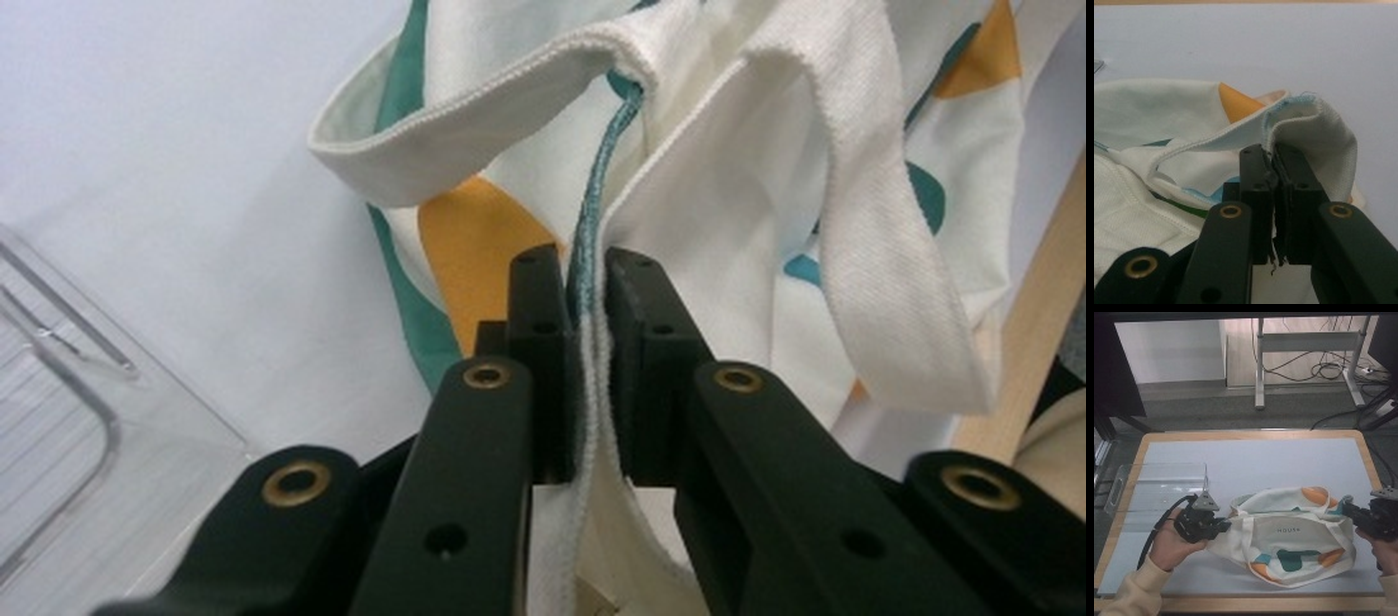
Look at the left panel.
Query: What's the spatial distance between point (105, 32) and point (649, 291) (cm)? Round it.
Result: Around 29 centimeters, point to point.
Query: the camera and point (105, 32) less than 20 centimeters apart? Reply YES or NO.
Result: NO
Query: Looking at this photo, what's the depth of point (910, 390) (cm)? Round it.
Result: Depth: 11 centimeters.
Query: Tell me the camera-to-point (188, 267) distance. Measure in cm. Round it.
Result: Maybe 21 centimeters.
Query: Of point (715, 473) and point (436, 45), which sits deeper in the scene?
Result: I'd go with point (436, 45).
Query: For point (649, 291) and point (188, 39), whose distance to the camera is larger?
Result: Point (188, 39) lies farther out.
